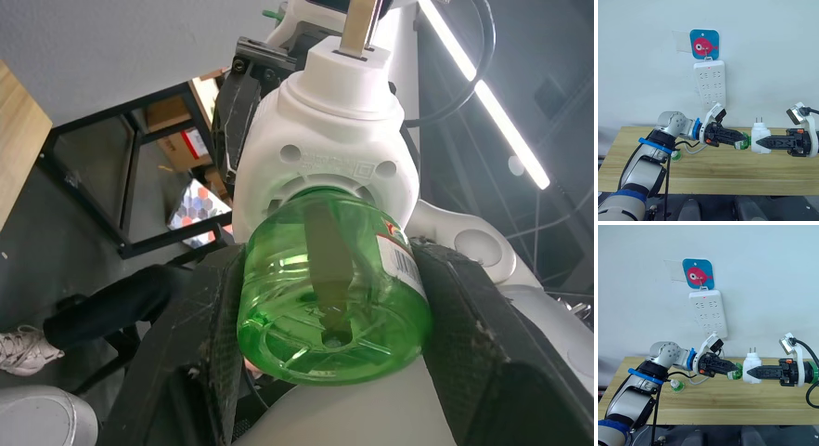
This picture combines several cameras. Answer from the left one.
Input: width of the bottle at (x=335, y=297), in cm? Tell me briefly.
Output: 3.7 centimeters
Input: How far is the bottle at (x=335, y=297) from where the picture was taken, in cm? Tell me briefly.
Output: Its depth is about 7.1 centimeters.
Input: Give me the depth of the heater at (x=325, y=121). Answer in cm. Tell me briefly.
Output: That's 8.9 centimeters.
